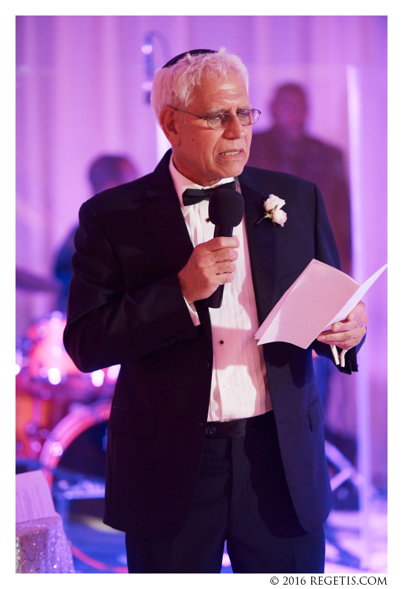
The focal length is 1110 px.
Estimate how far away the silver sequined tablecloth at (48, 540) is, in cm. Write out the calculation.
Edge pixels: (15, 551), (70, 551)
Actual size ≈ 21.9 cm
Size in pixels = 70 - 15 = 55 px
Depth = focal length · actual size / size in pixels = 1110 · 21.9 / 55 = 442.0 cm
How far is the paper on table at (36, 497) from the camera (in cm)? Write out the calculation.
Edge pixels: (36, 470), (36, 520)
Actual size ≈ 21.4 cm
Size in pixels = 520 - 470 = 50 px
Depth = focal length · actual size / size in pixels = 1110 · 21.4 / 50 = 475.1 cm
